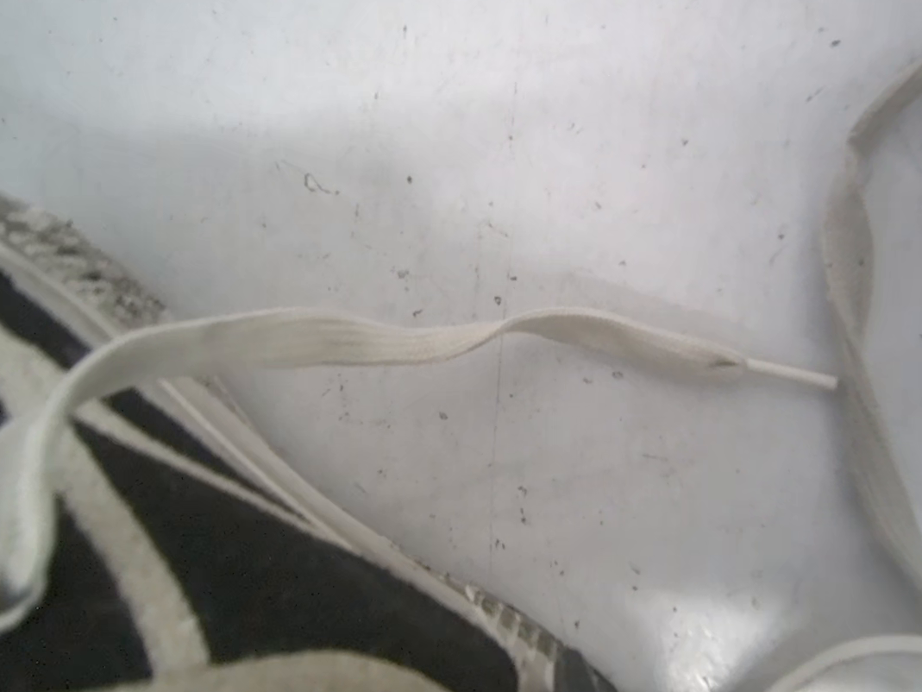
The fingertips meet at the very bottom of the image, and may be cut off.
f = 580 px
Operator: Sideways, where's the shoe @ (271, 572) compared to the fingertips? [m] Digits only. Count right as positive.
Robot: -0.035
